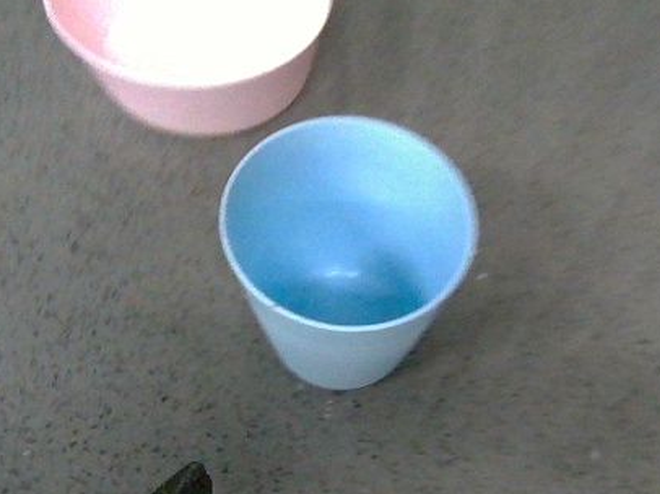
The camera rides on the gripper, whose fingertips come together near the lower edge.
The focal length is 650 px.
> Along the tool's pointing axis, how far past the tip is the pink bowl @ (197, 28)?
Around 11.3 in to go.
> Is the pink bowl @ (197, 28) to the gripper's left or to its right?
Confirmed: left.
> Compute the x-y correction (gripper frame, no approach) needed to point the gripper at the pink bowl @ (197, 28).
You'd move 4.9 in left and 1.6 in up.
